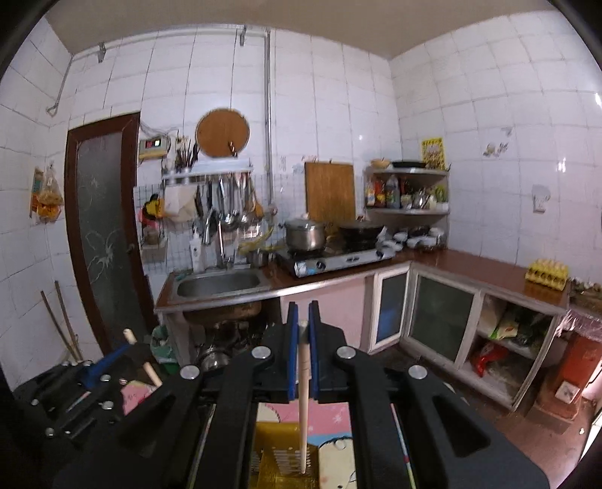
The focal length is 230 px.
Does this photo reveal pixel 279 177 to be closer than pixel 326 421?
No

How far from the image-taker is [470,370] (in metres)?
1.018

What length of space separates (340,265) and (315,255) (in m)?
0.147

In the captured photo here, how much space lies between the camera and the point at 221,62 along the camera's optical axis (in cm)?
122.7

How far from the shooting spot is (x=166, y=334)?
129.3 centimetres

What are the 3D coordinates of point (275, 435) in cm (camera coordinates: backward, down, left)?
(-21.5, 23.2, 3.3)

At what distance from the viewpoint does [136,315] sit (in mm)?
1325

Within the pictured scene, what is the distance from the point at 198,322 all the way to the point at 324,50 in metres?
2.302

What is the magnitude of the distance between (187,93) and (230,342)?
169.9 cm

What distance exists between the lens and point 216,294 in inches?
40.27

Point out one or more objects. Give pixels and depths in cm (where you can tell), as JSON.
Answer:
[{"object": "brown door", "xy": [102, 241], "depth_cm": 115.6}, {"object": "steel sink", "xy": [218, 284], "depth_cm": 117.1}, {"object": "yellow holder", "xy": [278, 463]}, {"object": "pot", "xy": [305, 233], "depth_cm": 129.6}]

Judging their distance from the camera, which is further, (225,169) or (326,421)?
(225,169)

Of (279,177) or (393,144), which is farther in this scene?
(393,144)

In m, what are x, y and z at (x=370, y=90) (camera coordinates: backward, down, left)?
(-1.760, -1.486, -0.654)

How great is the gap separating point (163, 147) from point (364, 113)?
1.651m

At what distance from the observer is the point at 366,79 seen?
1.723 m

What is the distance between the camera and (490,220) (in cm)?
128.9

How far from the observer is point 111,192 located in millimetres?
1131
